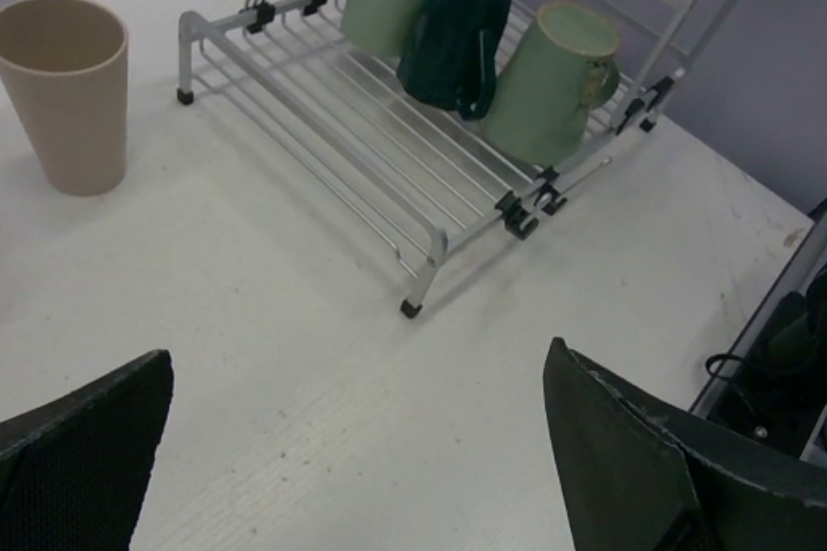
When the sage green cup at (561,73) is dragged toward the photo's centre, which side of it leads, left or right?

Left

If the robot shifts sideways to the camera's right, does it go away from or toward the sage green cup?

Toward

